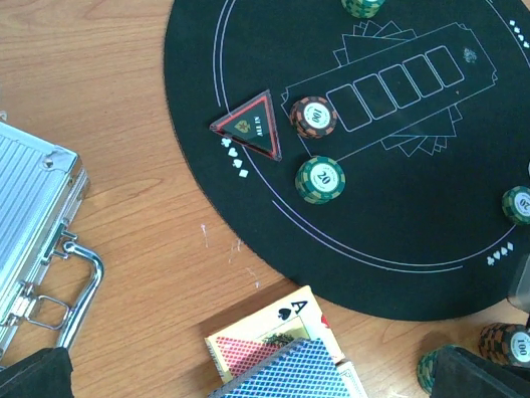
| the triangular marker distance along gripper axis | 295 millimeters |
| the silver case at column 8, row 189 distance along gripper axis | 156 millimeters |
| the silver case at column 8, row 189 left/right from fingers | Left: 151 millimeters |
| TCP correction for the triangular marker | Left: 2 millimeters and up: 9 millimeters |
